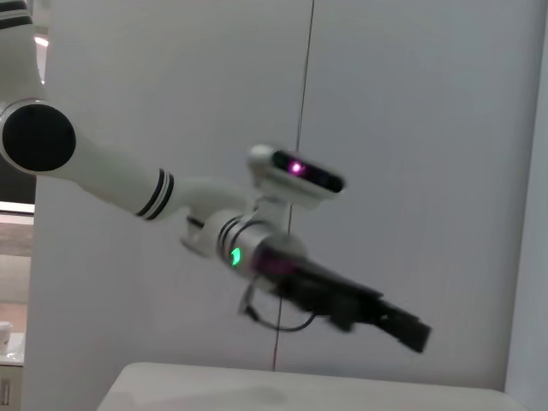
Operator: The spot at (134, 118) — depth? Answer in a sentence.
Robot: Looking through the camera, the spot at (134, 118) is about 76.7 cm away.
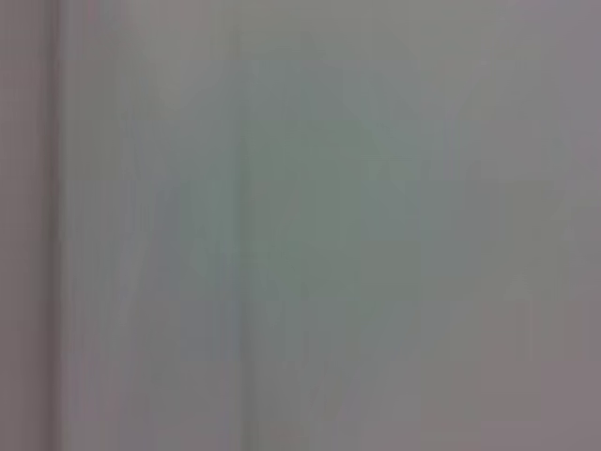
Operator: The spot at (31, 277) — depth? Answer in a sentence.
Robot: Looking through the camera, the spot at (31, 277) is about 80.5 cm away.
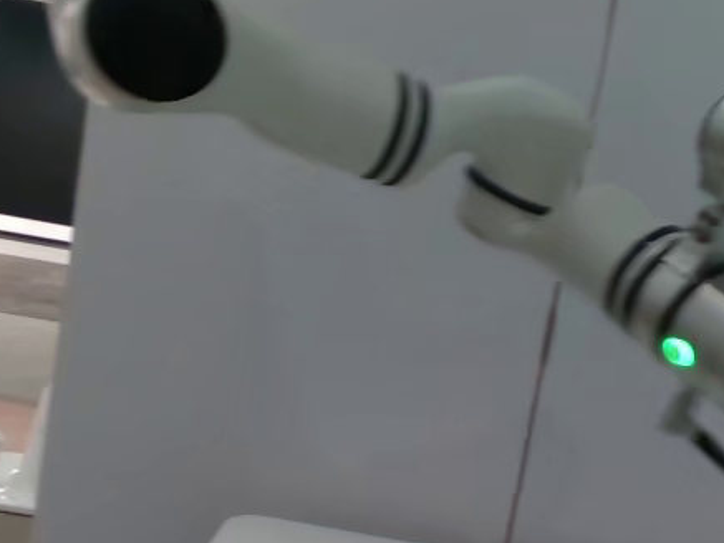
Operator: The spot at (474, 371) — depth? Answer in a sentence.
Robot: Looking through the camera, the spot at (474, 371) is about 78.0 cm away.
